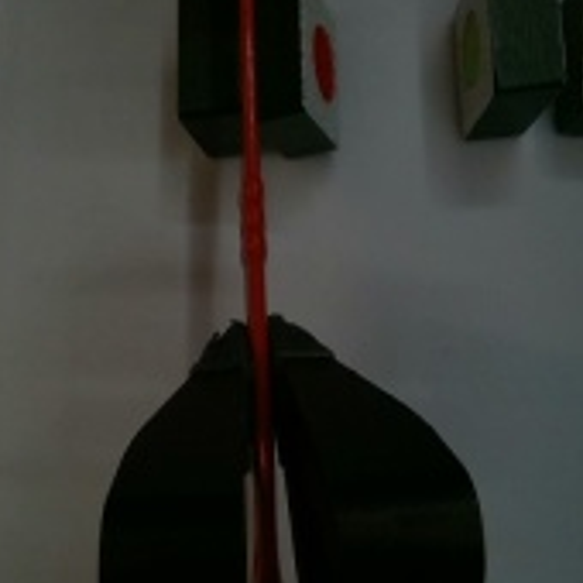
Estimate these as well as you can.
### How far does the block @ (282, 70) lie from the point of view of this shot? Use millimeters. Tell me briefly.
Close to 173 mm.

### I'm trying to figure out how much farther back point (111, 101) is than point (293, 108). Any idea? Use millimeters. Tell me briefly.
That's about 43 mm.

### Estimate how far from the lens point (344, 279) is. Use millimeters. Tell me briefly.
Maybe 204 mm.

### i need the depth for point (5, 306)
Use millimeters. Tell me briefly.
Depth: 208 mm.

